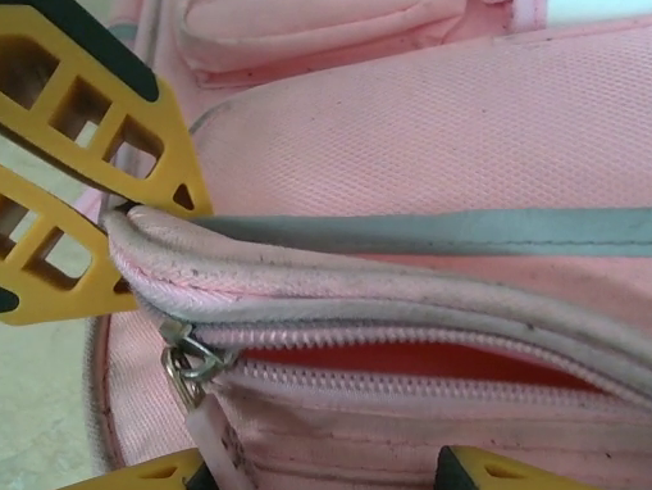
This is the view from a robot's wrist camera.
Which horizontal side of the metal slider seen at [187, 364] does the robot's hand occupy in the photo?
(A) right (B) left
(A) right

In the camera view, which horizontal direction from the zip seen at [238, 485] is the gripper in?
(A) right (B) left
(A) right

As seen in the frame, should the zip seen at [238, 485] be carried up or down to reach the metal slider seen at [187, 364]?
(A) down (B) up
(B) up

